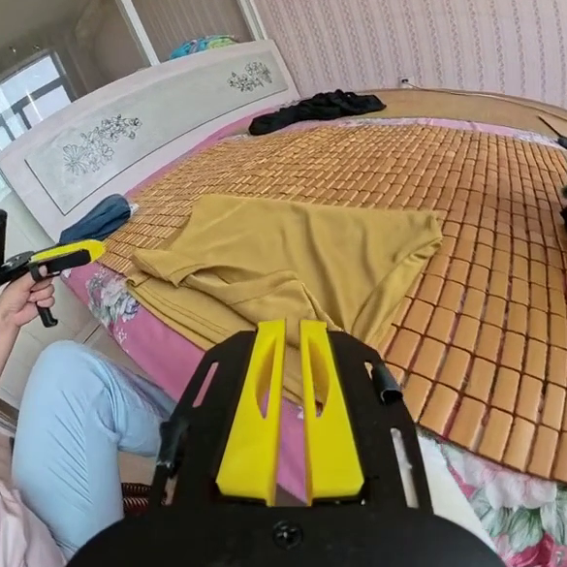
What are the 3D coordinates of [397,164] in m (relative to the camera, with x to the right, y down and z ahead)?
(0.251, -0.272, 0.555)

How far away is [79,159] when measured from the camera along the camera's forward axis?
1004 millimetres

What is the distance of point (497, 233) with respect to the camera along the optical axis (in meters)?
0.316

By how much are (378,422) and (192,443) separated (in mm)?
52

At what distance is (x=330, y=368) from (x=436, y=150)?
0.698 m

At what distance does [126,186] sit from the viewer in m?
1.198

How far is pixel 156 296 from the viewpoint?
1.420 feet

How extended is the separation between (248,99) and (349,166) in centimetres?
142.1

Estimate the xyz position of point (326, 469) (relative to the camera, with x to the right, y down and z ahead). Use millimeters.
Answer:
(10, 44, 55)

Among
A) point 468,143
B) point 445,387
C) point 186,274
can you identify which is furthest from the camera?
point 468,143

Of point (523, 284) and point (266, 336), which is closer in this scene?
point (266, 336)

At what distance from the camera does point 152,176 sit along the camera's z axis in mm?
1233

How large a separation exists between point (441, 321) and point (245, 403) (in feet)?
0.802

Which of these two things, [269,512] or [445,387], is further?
[445,387]

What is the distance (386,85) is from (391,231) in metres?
1.851

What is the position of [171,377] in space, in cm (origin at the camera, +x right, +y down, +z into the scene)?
(-15.1, 12.2, 33.1)

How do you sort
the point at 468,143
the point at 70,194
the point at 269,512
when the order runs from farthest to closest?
the point at 70,194 → the point at 468,143 → the point at 269,512

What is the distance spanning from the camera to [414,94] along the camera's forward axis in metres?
1.233

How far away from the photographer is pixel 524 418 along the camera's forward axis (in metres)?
0.154

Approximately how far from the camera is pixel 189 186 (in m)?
0.865

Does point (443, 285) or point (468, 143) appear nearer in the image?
point (443, 285)

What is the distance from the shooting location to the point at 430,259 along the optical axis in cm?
31.5

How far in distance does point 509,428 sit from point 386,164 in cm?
56.8
